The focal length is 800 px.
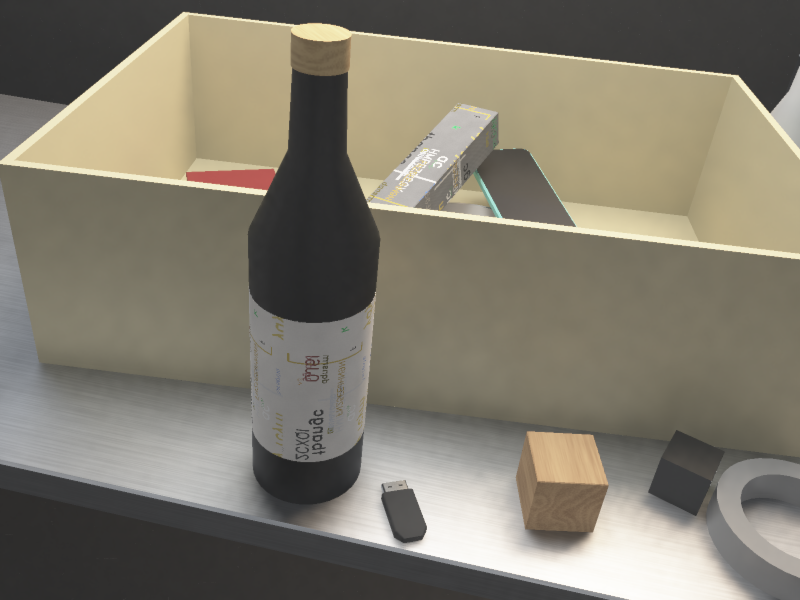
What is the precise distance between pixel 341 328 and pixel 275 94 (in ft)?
1.697

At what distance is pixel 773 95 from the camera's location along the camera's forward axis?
1.083 meters

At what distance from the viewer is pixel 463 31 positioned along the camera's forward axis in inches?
44.02

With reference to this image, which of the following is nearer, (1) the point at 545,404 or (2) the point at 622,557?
(2) the point at 622,557

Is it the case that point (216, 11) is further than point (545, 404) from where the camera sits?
Yes

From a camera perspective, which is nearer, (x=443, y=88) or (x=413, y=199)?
(x=413, y=199)

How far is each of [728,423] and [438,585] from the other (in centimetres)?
25.5

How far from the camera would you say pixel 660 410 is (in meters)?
0.601

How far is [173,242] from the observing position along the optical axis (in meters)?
0.555

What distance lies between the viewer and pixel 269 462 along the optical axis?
0.521 metres

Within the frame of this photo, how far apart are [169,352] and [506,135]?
47.4 centimetres

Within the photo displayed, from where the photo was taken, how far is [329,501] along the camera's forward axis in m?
0.537

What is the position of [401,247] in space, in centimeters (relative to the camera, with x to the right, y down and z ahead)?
(0.1, -3.6, 54.2)

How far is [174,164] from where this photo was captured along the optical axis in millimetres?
873

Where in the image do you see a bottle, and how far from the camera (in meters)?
(312,289), 0.437 meters

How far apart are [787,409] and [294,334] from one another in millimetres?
377

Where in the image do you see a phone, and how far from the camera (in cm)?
[520, 189], 82.5 cm

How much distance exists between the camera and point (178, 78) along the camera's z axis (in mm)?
852

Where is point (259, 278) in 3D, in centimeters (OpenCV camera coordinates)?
(-7.9, -1.2, 44.7)
